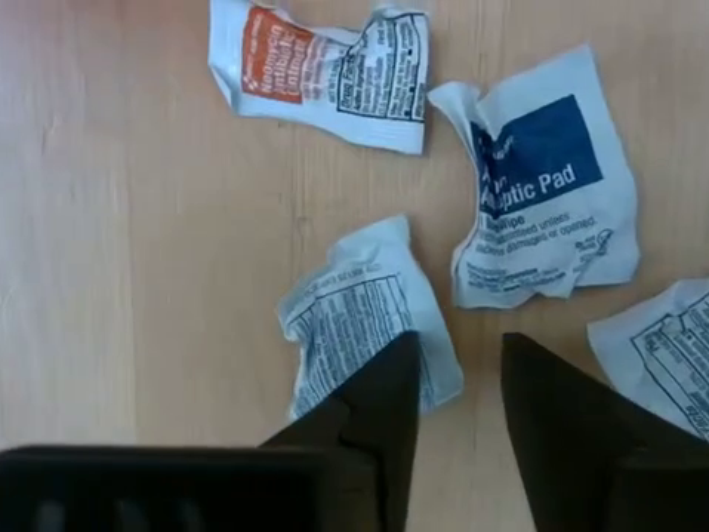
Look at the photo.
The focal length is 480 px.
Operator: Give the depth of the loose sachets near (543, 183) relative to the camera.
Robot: Looks like 9.5 cm.
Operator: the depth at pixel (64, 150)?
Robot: Somewhere near 13.3 cm.
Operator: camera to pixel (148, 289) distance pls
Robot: It's 12.9 cm away.
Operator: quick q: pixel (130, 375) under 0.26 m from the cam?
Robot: yep
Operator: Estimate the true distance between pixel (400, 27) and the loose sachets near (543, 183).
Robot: 4.3 cm or so.
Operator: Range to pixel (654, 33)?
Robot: I'd say 8.6 cm.
